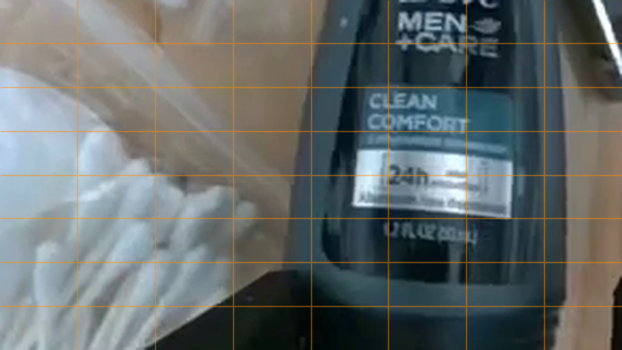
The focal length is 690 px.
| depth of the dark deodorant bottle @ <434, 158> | 3.9 inches |
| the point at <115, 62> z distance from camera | 5.4 inches |
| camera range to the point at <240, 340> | 3.2 inches |
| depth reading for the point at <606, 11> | 4.6 inches |
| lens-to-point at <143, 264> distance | 4.9 inches |
